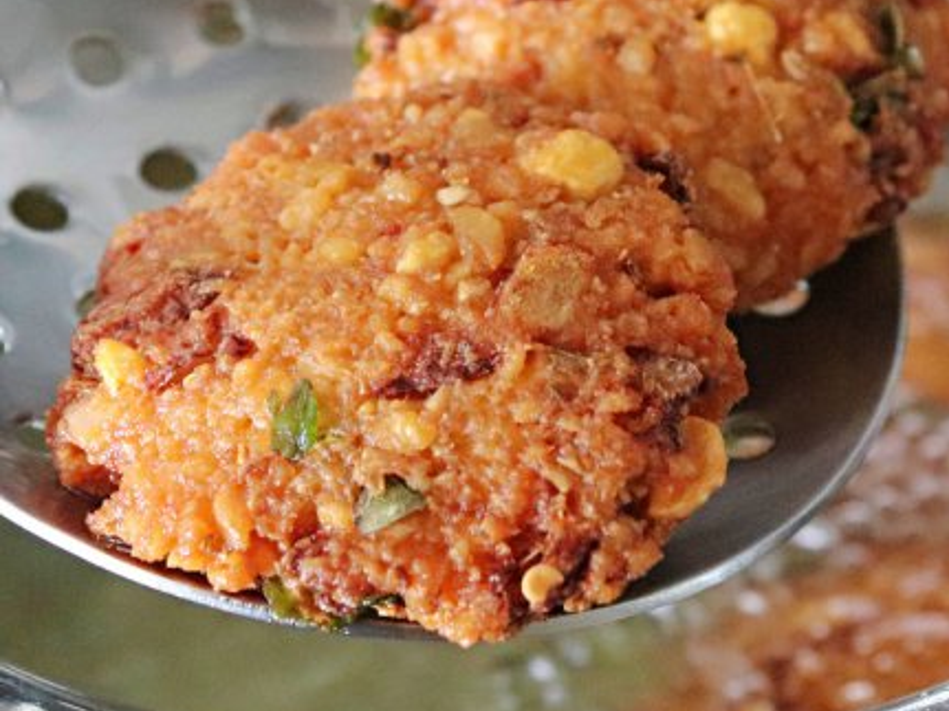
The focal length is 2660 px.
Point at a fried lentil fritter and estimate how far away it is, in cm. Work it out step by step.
Pixel: (406, 366)
Opposite edges: (56, 406), (723, 333)
Apparent span = sqrt((723 - 56)**2 + (406 - 333)**2) = 671 px
True span ~ 5.9 cm
Depth = focal length * true span / apparent span = 2660 * 5.9 / 671 = 23.4 cm
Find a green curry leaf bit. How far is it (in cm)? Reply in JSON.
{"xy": [899, 42], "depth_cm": 26.8}
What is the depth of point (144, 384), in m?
0.24
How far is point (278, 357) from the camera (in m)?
0.23
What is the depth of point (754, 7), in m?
0.26
